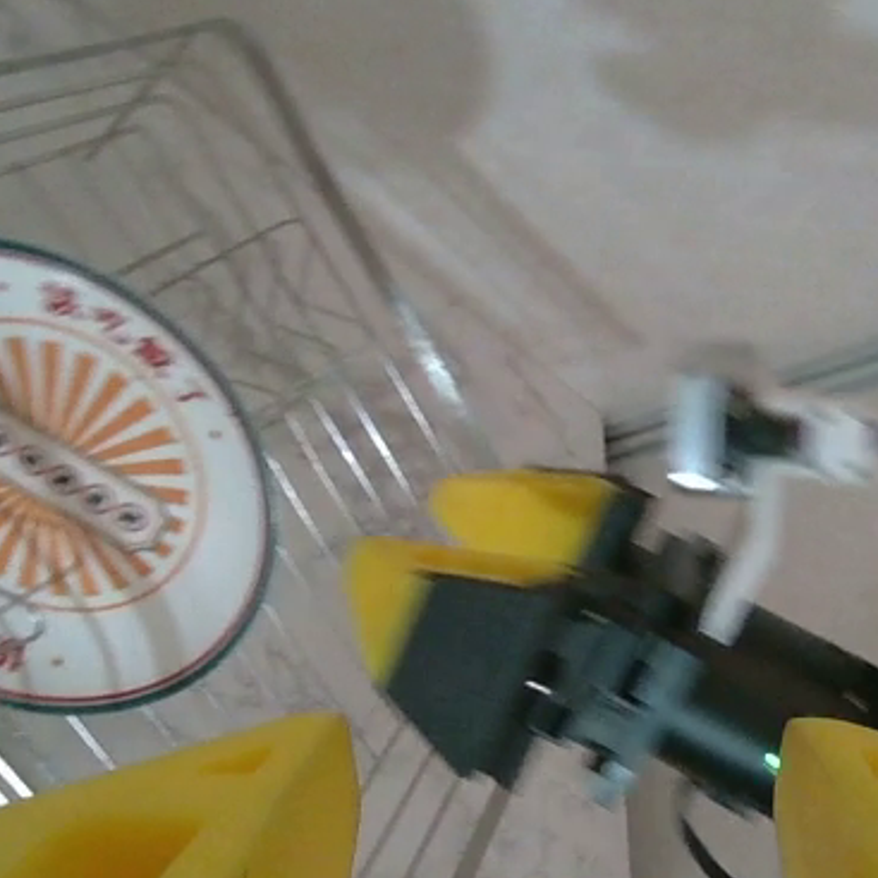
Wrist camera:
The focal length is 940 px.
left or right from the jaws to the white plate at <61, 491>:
Left.
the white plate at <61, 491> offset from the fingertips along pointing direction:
0.213 metres.
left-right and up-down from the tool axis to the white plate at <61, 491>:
Left: 0.182 metres / down: 0.096 metres.
